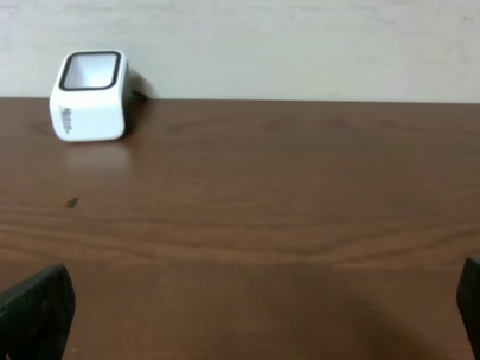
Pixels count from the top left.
| left or right from the jaws to the scanner near 91,95 | left |
| forward TCP travel left to the scanner near 91,95 | 38.4 centimeters |
